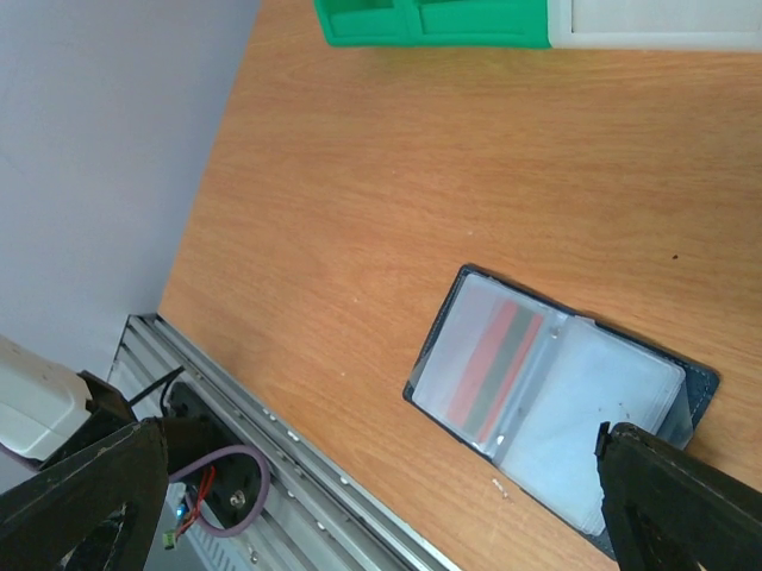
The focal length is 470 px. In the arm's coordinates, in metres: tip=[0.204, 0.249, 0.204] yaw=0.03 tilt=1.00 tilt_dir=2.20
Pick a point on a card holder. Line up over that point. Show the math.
Card holder: at (519, 375)
Spot straight below the gripper: (638, 441)
Error right in the picture ≈ -0.056 m
Error up in the picture ≈ 0.037 m
Picture right, in the arm's axes = (cos(yaw), sin(yaw)) = (cos(0.03), sin(0.03)) = (1.000, 0.030)
Picture up, in the arm's axes = (-sin(yaw), cos(yaw)) = (-0.030, 1.000)
Move = error right × picture right + error up × picture up = -0.056 × (1.000, 0.030) + 0.037 × (-0.030, 1.000) = (-0.057, 0.035) m
New position = tip + move = (0.204, 0.249) + (-0.057, 0.035) = (0.147, 0.284) m
Length of the move = √((-0.057)² + 0.035²) = 0.067 m
Already lined up (within 0.02 m)? 0.067 ≥ 0.02, so no
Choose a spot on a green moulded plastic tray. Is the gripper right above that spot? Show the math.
Green moulded plastic tray: at (353, 23)
Spot straight below the gripper: (638, 441)
Error right in the picture ≈ -0.159 m
Error up in the picture ≈ 0.342 m
Picture right, in the arm's axes = (cos(yaw), sin(yaw)) = (cos(0.03), sin(0.03)) = (1.000, 0.030)
Picture up, in the arm's axes = (-sin(yaw), cos(yaw)) = (-0.030, 1.000)
Move = error right × picture right + error up × picture up = -0.159 × (1.000, 0.030) + 0.342 × (-0.030, 1.000) = (-0.169, 0.337) m
New position = tip + move = (0.204, 0.249) + (-0.169, 0.337) = (0.035, 0.586) m
Length of the move = √((-0.169)² + 0.337²) = 0.377 m
Lined up (within 0.02 m)? 0.377 ≥ 0.02, so no
